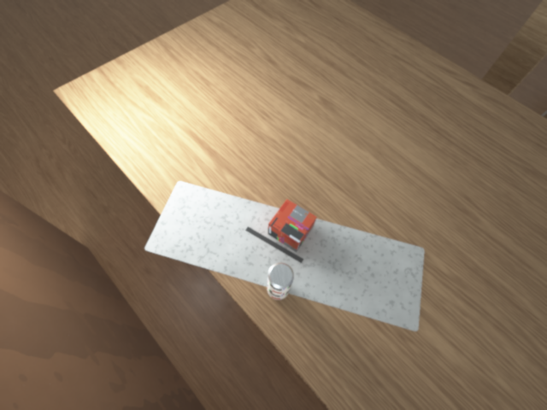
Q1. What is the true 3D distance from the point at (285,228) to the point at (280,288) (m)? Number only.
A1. 0.166

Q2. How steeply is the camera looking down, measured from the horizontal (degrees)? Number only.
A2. 63

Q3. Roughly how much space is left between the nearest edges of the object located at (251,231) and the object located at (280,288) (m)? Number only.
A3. 0.057

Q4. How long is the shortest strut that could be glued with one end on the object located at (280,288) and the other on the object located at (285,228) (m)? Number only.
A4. 0.075

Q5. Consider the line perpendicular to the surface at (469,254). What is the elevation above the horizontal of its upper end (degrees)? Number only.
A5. 90

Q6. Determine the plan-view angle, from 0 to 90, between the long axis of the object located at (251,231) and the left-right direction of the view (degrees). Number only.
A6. 31

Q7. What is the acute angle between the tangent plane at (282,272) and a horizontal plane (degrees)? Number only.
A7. 0

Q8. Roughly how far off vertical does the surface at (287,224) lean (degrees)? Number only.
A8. 90

